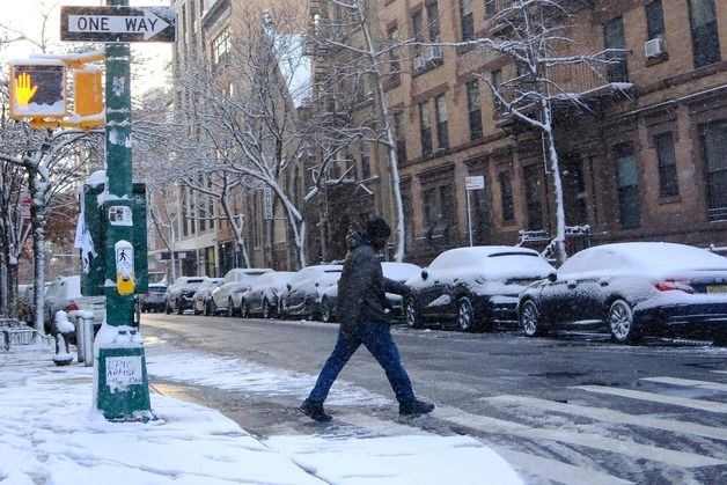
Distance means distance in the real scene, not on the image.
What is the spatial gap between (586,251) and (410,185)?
2121cm

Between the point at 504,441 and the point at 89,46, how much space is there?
725 inches

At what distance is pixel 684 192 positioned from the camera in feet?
71.6

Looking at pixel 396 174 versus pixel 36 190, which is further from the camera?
pixel 396 174

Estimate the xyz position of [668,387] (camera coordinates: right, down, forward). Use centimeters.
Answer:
(310, 147, 867)

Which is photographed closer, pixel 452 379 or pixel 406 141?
pixel 452 379

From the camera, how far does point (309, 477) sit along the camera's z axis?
5.31m

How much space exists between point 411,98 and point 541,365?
25646mm

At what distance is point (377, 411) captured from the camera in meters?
7.98

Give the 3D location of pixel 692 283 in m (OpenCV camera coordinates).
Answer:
(4.87, 0.60, 12.62)

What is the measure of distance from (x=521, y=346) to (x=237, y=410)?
260 inches

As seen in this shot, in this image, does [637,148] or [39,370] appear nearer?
[39,370]

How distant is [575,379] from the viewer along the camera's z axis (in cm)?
959

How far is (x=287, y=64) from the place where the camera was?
34781mm

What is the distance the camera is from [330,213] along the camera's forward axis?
4153 centimetres

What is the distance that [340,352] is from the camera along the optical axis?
24.8ft

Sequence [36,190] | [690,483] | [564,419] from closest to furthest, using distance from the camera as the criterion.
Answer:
[690,483] → [564,419] → [36,190]

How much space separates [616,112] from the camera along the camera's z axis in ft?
79.1

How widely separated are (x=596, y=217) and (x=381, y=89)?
7880 millimetres

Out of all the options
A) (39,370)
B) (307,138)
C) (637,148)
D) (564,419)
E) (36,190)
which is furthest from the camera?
(307,138)

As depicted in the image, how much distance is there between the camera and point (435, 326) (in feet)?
64.9

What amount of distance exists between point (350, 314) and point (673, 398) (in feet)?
10.4

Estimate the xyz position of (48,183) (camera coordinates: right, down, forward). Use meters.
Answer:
(-7.29, -1.36, 19.70)
